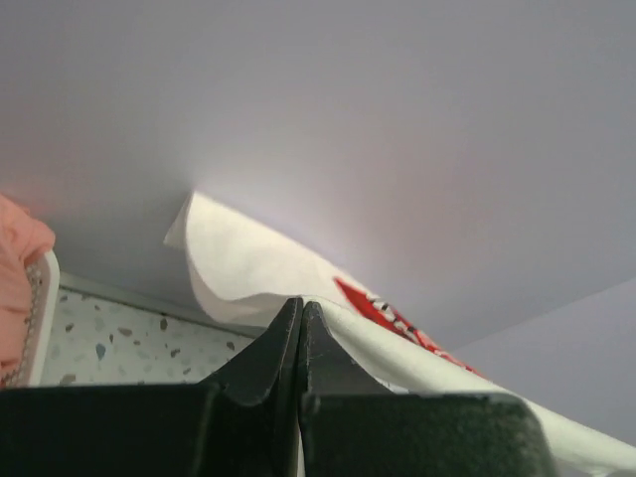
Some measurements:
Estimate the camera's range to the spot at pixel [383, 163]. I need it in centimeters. ~45.9 cm
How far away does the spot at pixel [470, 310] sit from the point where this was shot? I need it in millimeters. ~857 mm
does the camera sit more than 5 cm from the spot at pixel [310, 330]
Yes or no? Yes
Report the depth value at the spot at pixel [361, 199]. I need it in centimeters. ~50.5 cm
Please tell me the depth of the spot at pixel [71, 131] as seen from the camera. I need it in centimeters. ~37.0 cm
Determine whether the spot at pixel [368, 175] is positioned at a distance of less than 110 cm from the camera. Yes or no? Yes
